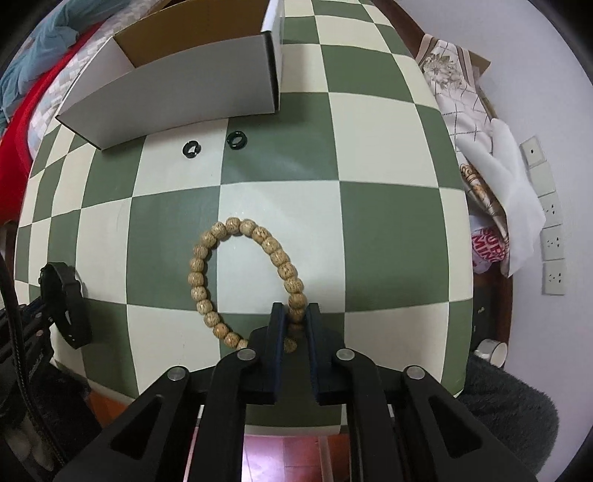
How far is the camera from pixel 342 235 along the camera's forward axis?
0.443 feet

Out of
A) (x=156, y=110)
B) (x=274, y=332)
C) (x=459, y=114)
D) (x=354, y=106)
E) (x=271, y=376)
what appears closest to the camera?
(x=271, y=376)

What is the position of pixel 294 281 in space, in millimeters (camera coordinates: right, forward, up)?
(0, 129, -17)

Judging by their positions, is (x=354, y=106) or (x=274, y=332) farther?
(x=354, y=106)

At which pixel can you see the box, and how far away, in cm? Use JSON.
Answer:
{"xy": [178, 93], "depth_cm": 10.9}

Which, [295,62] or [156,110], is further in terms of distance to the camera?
[295,62]

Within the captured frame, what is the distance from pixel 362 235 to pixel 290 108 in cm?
10.6

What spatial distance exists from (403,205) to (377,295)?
0.061 metres

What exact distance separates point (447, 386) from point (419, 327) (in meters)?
0.063

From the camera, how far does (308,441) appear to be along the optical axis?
119mm

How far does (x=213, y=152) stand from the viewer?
14.2cm

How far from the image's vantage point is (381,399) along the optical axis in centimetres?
5.2

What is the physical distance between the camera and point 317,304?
118mm

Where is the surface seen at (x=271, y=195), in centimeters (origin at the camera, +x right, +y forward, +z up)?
(-1.4, 13.8, 3.5)

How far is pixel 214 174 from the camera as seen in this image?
141 mm

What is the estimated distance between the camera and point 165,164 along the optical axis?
0.143 m

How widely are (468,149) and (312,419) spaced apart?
582mm

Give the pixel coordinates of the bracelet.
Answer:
(237,274)

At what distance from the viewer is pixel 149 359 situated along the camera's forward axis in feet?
0.420
